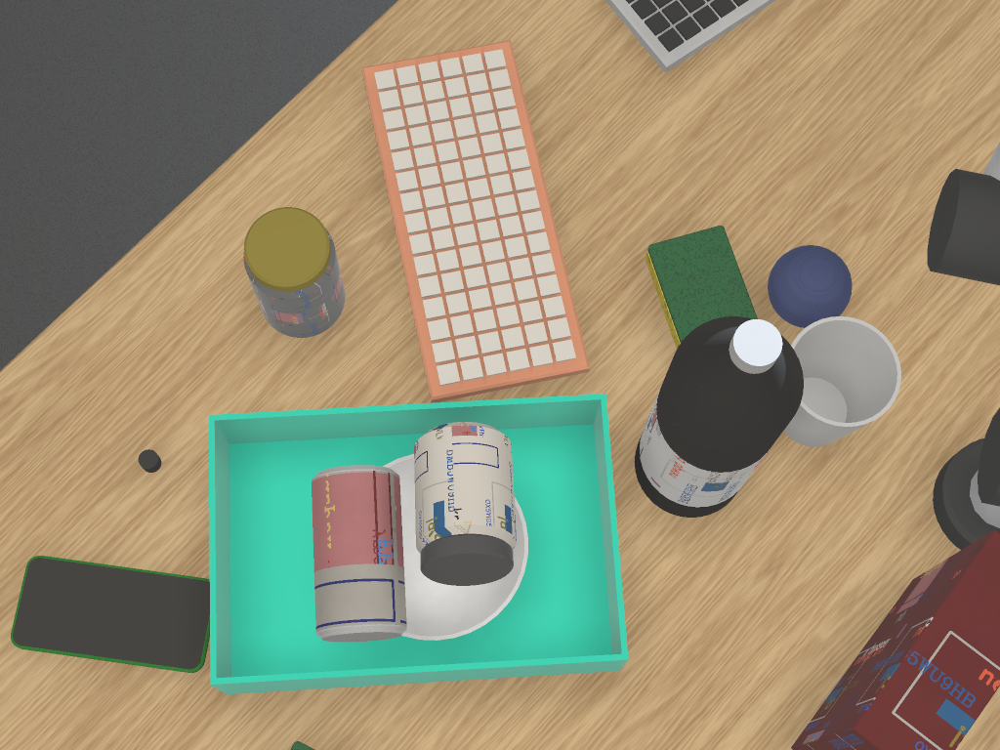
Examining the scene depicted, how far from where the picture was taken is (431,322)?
4.118 feet

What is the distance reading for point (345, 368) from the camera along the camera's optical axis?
4.136ft

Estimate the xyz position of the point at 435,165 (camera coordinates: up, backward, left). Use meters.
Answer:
(0.175, -1.299, 0.054)

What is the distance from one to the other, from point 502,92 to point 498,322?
8.06 inches

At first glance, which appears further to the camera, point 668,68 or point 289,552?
point 668,68

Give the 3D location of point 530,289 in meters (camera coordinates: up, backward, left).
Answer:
(0.069, -1.265, -0.025)

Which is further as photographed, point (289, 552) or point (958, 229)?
point (289, 552)

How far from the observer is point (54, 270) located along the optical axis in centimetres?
228.9

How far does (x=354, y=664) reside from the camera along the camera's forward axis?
1.189m

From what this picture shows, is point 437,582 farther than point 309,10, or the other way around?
point 309,10

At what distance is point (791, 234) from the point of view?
1301mm

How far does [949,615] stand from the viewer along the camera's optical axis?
1009 mm

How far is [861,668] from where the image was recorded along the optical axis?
1133 mm

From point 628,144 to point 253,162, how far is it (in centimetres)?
31.8

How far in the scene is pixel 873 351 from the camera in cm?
118.0

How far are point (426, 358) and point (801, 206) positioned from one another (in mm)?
343

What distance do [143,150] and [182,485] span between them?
1.228m
